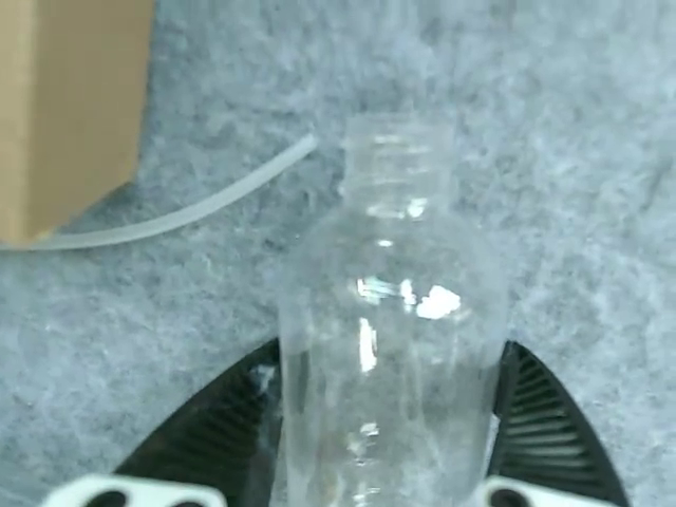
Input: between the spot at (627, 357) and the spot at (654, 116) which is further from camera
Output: spot at (627, 357)
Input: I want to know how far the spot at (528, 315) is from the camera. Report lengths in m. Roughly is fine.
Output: 0.11
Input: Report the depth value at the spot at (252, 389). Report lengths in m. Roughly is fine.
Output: 0.10
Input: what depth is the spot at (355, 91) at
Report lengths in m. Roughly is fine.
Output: 0.09
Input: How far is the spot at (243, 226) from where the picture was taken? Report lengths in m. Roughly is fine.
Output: 0.10
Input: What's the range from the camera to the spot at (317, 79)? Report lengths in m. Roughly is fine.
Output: 0.09
